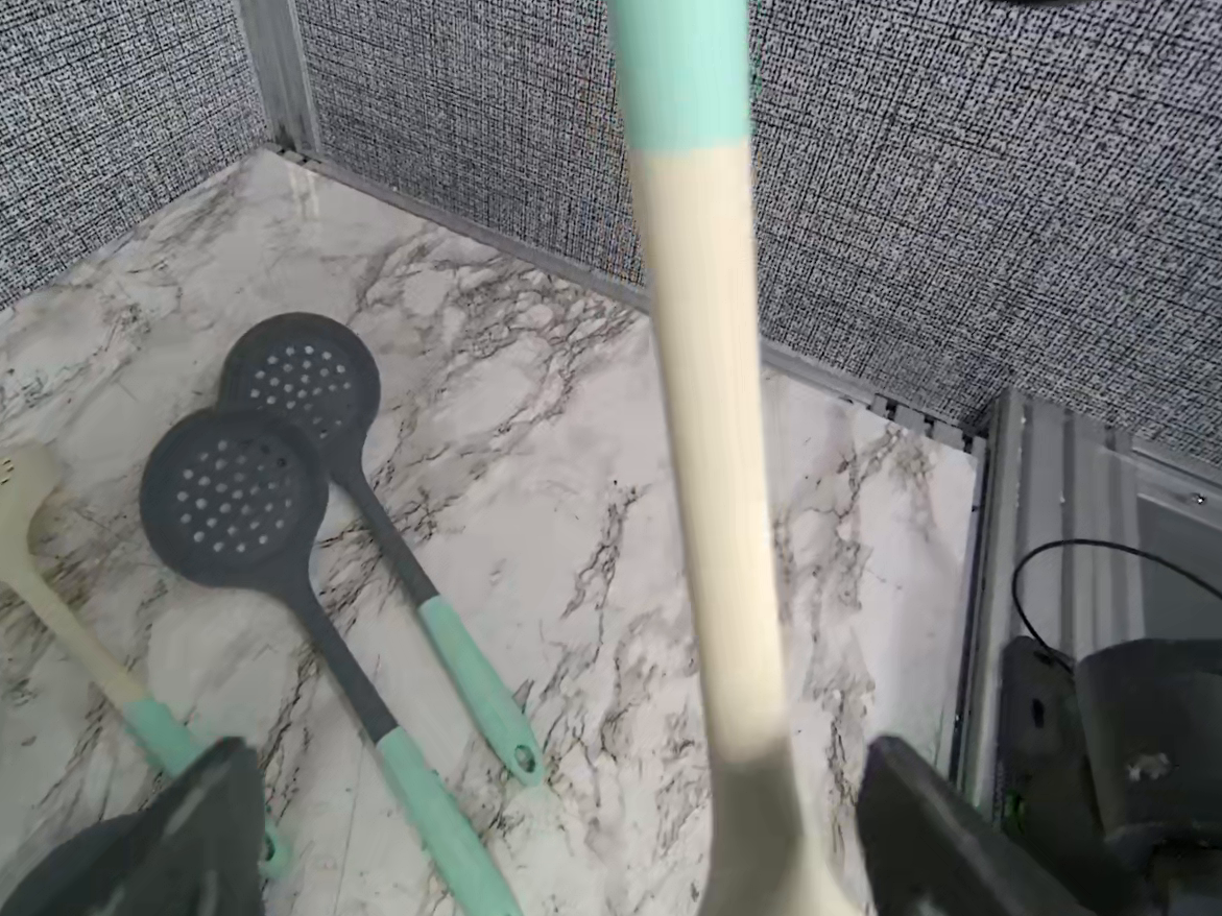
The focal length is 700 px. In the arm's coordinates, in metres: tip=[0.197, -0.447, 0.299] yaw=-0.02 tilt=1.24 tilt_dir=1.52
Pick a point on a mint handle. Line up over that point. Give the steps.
Mint handle: at (499, 718)
Going straight down, the gripper lands: below the picture
Error right in the picture: about -0.001 m
Error up in the picture: about 0.102 m
Picture right, in the arm's axes = (cos(yaw), sin(yaw)) = (cos(-0.02), sin(-0.02)) = (1.000, -0.020)
Picture up, in the arm's axes = (-sin(yaw), cos(yaw)) = (0.020, 1.000)
Move = error right * picture right + error up * picture up = -0.001 * (1.000, -0.020) + 0.102 * (0.020, 1.000) = (0.001, 0.102) m
New position = tip + move = (0.197, -0.447) + (0.001, 0.102) = (0.198, -0.345) m
Length of the move = sqrt(0.001^2 + 0.102^2) = 0.102 m
Lined up before the move (within 0.02 m)? 0.102 >= 0.02, so no
